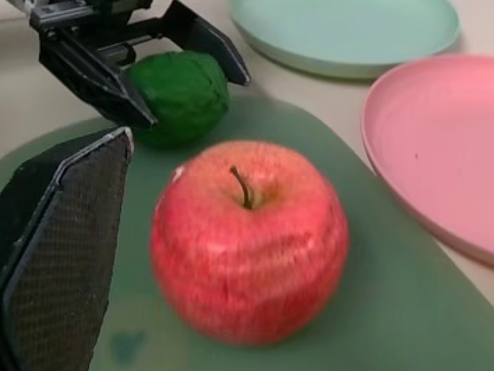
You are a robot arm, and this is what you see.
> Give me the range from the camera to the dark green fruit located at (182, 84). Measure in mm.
The camera is 294mm from the dark green fruit located at (182, 84).
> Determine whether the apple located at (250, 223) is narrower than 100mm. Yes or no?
yes
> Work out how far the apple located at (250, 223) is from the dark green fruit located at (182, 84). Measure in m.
I'd say 0.118m.
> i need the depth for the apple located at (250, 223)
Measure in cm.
Depth: 19.7cm.
